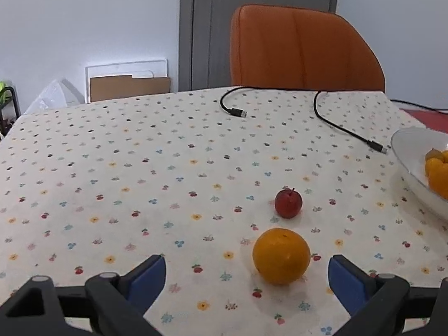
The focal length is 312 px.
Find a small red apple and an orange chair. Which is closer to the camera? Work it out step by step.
Small red apple: pixel (288, 203), depth: about 26.2 cm
Orange chair: pixel (306, 49), depth: about 71.2 cm
Compare the depths: 26.2 < 71.2
Closer to the camera: small red apple
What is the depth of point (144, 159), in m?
0.327
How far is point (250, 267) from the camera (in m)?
0.219
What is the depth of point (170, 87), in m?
1.642
